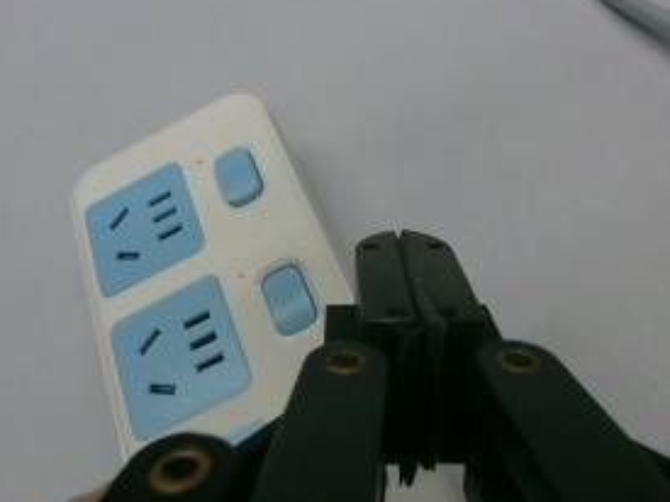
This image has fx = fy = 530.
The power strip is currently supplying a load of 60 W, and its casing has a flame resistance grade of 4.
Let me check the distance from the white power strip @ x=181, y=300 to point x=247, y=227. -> 2.7 centimeters
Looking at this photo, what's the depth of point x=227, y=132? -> 16.5 centimeters
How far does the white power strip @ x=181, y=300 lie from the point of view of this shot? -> 14.7 centimeters
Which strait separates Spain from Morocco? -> The Strait of Gibraltar
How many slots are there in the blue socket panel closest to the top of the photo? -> There are five slots in that panel.
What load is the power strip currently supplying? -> The power strip is currently supplying a load of 60 W.
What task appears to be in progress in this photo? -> Reaching towards a power strip with a gripper
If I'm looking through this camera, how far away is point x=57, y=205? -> 21.1 centimeters
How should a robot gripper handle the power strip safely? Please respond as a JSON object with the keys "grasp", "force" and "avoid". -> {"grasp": "hold the outer casing by its opposite sides", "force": "gentle but firm", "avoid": "inserting the jaws into the slots or pressing the switches by accident"}
